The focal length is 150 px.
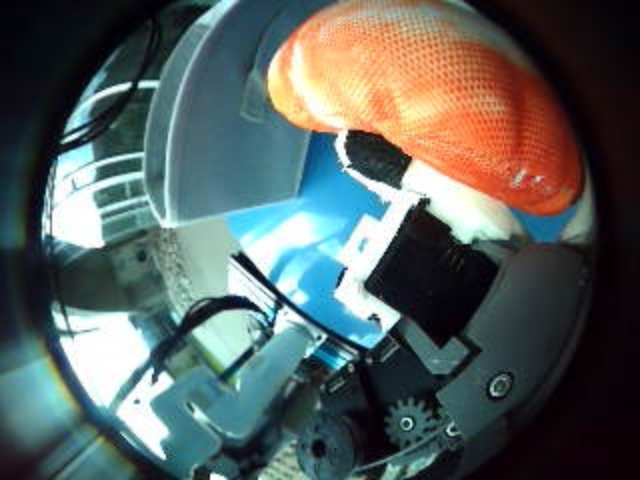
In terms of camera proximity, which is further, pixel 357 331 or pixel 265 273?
pixel 265 273

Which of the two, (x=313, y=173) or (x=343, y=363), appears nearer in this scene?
(x=313, y=173)

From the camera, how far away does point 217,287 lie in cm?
234.6

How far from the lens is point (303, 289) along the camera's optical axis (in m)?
0.26

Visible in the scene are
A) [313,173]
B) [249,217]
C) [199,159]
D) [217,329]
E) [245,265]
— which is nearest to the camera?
[199,159]

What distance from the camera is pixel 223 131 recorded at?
0.263 ft

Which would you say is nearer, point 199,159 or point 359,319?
point 199,159

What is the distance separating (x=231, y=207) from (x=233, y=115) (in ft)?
0.25

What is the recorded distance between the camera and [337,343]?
337mm

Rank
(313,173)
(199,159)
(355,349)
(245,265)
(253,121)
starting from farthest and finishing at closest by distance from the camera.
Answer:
(245,265) → (355,349) → (313,173) → (253,121) → (199,159)

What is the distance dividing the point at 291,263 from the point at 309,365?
45.3 centimetres

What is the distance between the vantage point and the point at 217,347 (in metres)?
4.23

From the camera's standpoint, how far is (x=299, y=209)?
21.3cm

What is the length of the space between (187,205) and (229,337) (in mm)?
4558

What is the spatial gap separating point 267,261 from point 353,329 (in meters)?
0.20

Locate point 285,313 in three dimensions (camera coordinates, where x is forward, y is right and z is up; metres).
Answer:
(0.371, -0.091, -0.202)

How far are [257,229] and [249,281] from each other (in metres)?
0.23

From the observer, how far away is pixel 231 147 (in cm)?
9.3

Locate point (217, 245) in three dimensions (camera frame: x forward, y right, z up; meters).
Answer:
(1.902, -1.458, -0.113)

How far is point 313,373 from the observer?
429 mm

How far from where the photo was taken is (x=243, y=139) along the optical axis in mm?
99

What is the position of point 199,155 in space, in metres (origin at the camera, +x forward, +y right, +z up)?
(0.074, -0.079, 0.054)

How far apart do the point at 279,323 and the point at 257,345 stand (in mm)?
359
